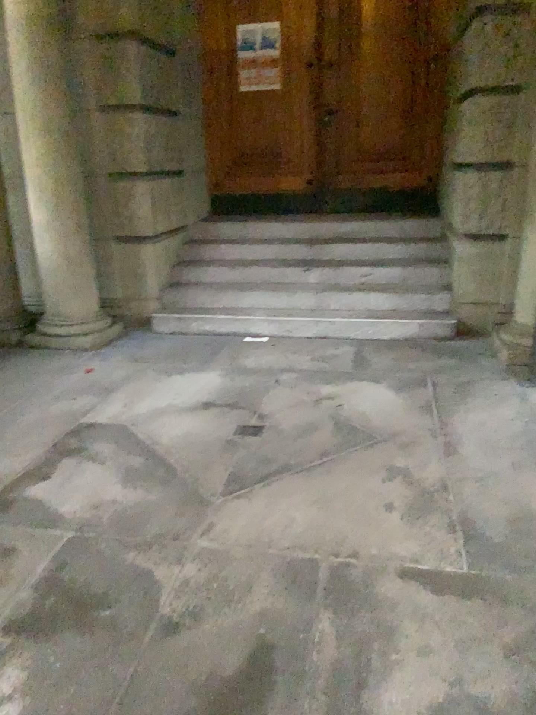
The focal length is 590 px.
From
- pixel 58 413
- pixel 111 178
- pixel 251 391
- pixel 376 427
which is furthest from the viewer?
pixel 111 178

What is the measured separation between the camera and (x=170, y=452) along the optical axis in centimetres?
296

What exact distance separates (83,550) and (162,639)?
58cm

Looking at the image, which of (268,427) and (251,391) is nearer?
(268,427)

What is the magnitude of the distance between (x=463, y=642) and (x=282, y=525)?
81 centimetres

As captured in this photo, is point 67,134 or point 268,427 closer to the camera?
point 268,427

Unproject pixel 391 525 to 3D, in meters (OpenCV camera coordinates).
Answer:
(0.49, 0.69, 2.33)

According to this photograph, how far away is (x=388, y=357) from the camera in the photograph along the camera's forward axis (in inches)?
167

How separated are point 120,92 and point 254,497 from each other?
11.6 ft

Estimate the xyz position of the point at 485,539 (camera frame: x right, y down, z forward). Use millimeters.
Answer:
(818, 707, 2213)

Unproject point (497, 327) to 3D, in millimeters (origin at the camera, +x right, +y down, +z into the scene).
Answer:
(1721, -171, 4430)

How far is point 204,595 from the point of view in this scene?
1976mm

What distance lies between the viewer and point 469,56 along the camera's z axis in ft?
14.3

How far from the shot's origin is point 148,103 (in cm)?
477

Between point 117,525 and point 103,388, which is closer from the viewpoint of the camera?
point 117,525

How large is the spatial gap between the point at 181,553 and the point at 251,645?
20.7 inches

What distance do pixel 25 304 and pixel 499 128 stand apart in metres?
3.88

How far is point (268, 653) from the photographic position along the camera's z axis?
1.73 m

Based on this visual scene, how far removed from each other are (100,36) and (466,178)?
2.99 metres

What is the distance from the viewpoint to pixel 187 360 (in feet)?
14.1

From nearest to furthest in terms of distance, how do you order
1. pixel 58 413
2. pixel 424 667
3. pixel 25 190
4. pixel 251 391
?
1. pixel 424 667
2. pixel 58 413
3. pixel 251 391
4. pixel 25 190

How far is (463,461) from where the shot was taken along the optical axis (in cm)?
281

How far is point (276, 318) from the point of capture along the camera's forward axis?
4902 mm
